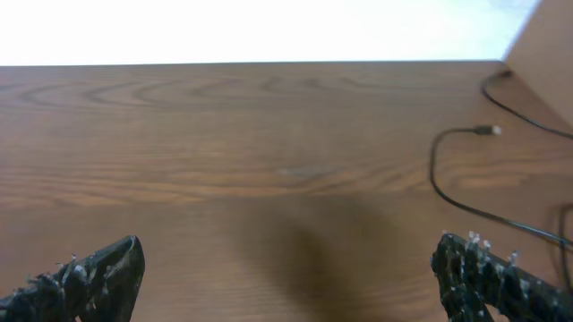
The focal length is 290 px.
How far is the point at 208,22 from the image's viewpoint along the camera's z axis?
55.9 cm

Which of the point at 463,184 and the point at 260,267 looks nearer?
the point at 260,267

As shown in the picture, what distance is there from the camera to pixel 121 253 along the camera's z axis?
0.083m

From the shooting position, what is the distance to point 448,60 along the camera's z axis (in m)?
0.667

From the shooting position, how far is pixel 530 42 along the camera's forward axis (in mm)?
609

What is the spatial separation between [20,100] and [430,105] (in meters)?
0.759

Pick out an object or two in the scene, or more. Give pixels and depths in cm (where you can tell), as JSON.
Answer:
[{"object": "beige panel", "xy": [547, 40], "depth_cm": 57.4}, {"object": "thin cord", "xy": [431, 168]}]

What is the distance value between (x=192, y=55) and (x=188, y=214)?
0.369 meters

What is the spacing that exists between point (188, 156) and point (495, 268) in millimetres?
430

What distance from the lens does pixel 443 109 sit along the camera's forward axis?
1.792 feet

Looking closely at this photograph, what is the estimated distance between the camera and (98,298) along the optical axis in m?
0.074

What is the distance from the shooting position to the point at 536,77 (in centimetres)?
59.8

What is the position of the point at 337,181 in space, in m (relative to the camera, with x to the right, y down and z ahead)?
(0.078, 0.032, 0.427)

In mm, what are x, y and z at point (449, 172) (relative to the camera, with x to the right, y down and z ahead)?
(256, 19, 444)

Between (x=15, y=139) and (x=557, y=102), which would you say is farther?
(x=557, y=102)

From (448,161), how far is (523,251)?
0.507 ft

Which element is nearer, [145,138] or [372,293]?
[372,293]

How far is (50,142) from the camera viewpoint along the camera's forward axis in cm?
45.8
